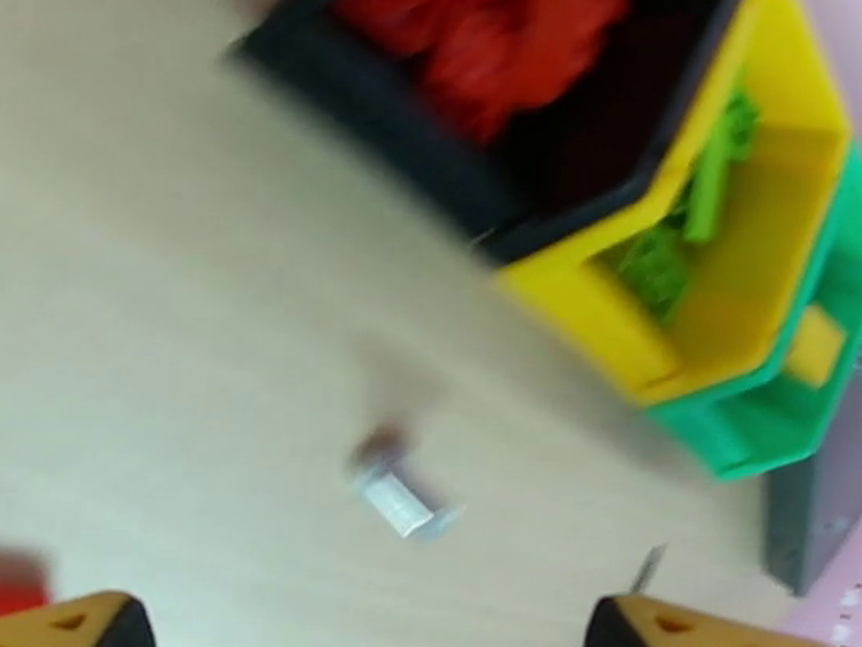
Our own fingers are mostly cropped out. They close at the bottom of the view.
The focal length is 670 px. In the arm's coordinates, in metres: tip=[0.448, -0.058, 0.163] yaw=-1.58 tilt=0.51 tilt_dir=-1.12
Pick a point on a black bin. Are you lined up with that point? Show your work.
Black bin: at (581, 157)
Spot straight below the gripper: (168, 343)
Offset right in the picture ≈ 0.129 m
Offset up in the picture ≈ 0.064 m
Picture right, in the arm's axes = (cos(yaw), sin(yaw)) = (cos(-1.58), sin(-1.58)) = (-0.009, -1.000)
Picture up, in the arm's axes = (-sin(yaw), cos(yaw)) = (1.000, -0.009)
Move = offset right × picture right + offset up × picture up = 0.129 × (-0.009, -1.000) + 0.064 × (1.000, -0.009) = (0.063, -0.130) m
Goal = tip + move = (0.448, -0.058) + (0.063, -0.130) = (0.511, -0.188) m
Distance to move = √(0.063² + (-0.130)²) = 0.144 m
Lined up (within 0.02 m)? 0.144 ≥ 0.02, so no
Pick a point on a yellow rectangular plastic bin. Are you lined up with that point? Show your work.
Yellow rectangular plastic bin: at (722, 331)
Spot straight below the gripper: (168, 343)
Offset right in the picture ≈ 0.227 m
Offset up in the picture ≈ -0.011 m
Picture right, in the arm's axes = (cos(yaw), sin(yaw)) = (cos(-1.58), sin(-1.58)) = (-0.009, -1.000)
Picture up, in the arm's axes = (-sin(yaw), cos(yaw)) = (1.000, -0.009)
Move = offset right × picture right + offset up × picture up = 0.227 × (-0.009, -1.000) + (-0.011) × (1.000, -0.009) = (-0.013, -0.227) m
Goal = tip + move = (0.448, -0.058) + (-0.013, -0.227) = (0.435, -0.285) m
Distance to move = √((-0.013)² + (-0.227)²) = 0.227 m
Lined up (within 0.02 m)? 0.227 ≥ 0.02, so no
